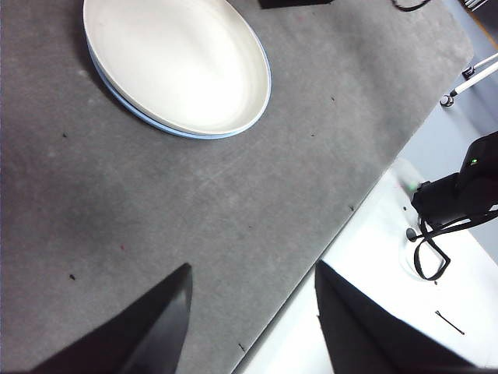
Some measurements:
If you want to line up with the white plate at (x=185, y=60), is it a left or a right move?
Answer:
Left, as far as I can tell.
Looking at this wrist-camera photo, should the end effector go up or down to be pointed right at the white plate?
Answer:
I'd say up.
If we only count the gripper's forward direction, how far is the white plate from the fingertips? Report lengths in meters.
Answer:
0.316 meters along the approach axis.
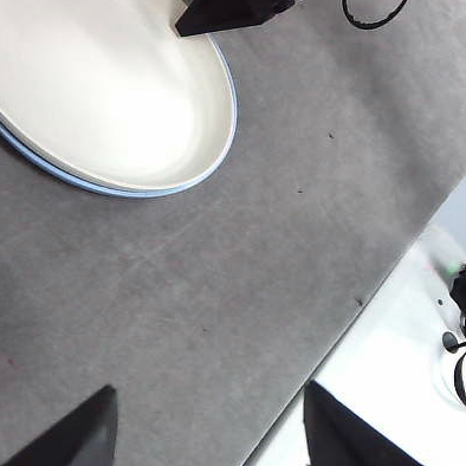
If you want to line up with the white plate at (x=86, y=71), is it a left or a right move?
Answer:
Left, as far as I can tell.
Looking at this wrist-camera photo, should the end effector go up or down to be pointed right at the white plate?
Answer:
I'd say up.
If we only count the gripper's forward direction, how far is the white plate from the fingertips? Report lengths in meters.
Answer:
0.310 meters along the approach axis.
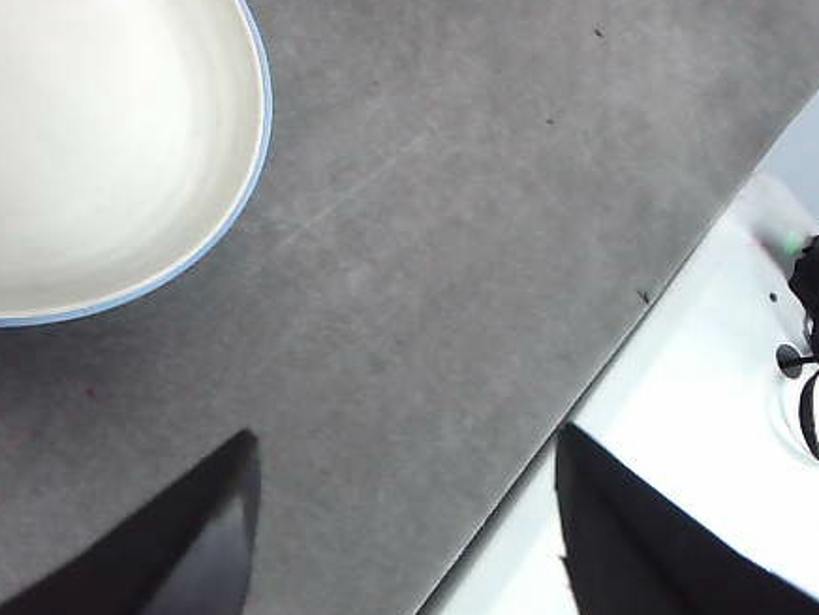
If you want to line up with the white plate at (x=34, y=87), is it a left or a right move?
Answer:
Left, as far as I can tell.
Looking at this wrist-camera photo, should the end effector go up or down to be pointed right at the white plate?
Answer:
I'd say up.
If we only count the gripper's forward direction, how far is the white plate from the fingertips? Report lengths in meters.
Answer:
0.217 meters along the approach axis.
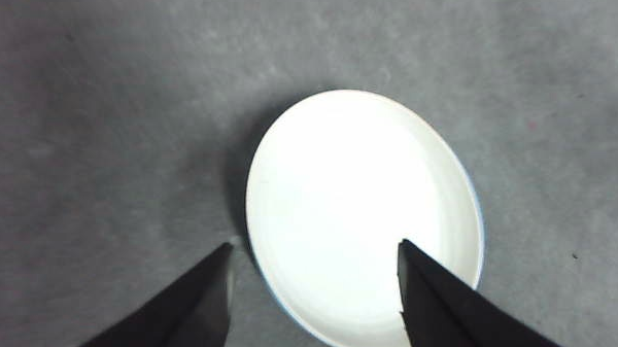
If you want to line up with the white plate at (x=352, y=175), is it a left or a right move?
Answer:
Right, as far as I can tell.
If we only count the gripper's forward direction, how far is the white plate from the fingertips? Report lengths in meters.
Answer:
0.254 meters along the approach axis.
